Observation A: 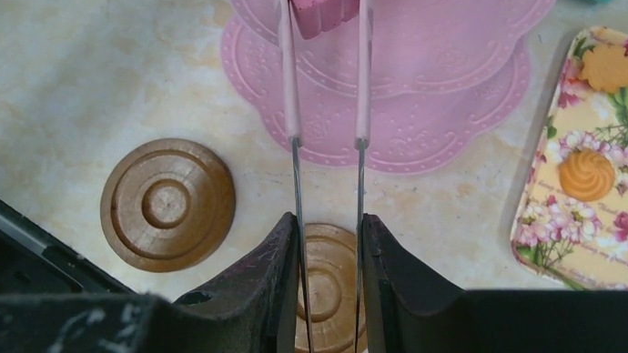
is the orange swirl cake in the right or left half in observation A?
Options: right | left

right

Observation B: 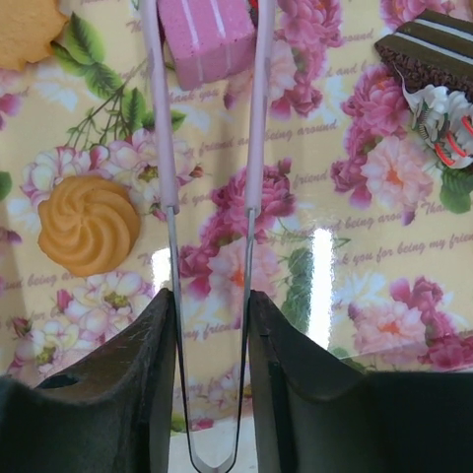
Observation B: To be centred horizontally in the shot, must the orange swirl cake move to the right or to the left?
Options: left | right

right

